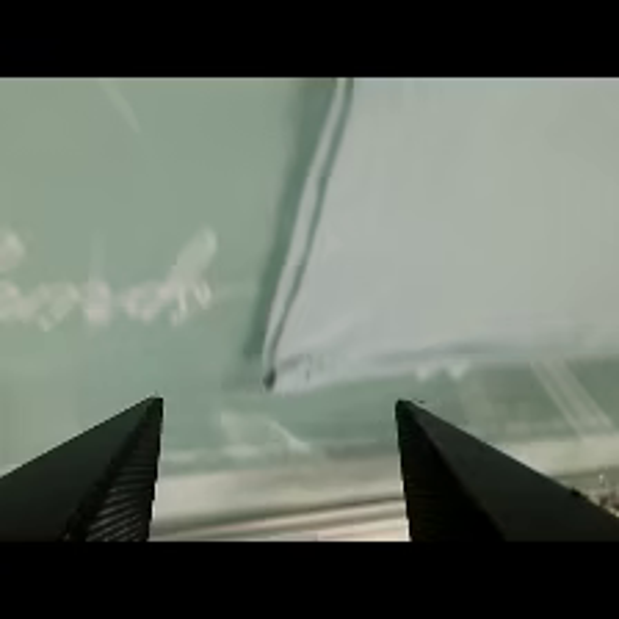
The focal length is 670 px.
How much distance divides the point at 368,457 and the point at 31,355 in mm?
203

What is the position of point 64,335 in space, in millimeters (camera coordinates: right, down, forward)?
(-84, 6, 248)

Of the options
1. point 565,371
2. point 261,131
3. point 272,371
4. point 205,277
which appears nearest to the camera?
point 261,131

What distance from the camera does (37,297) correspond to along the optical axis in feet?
0.761

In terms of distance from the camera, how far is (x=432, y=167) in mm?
242

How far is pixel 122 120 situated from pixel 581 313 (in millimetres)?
247

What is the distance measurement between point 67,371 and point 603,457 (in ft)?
1.251

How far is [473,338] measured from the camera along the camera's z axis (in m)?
0.323

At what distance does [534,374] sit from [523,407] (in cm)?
3.2

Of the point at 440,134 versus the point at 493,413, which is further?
the point at 493,413

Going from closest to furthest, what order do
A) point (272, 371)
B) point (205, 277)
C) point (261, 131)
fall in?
point (261, 131)
point (205, 277)
point (272, 371)

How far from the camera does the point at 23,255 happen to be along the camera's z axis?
21.8 cm

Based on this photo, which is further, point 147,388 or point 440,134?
point 147,388

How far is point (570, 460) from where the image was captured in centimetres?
46.0

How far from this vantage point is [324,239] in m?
0.252

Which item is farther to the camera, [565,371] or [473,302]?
[565,371]

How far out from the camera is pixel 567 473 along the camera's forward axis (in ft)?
1.558

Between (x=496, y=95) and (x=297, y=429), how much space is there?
7.29 inches

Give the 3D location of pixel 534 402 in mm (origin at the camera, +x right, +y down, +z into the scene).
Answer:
(143, 48, 387)

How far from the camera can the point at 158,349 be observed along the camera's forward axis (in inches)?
10.51

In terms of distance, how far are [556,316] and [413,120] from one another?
0.153m

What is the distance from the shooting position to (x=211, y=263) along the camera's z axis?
0.804 feet

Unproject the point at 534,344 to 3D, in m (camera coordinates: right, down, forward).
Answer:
(0.127, 0.012, 0.342)
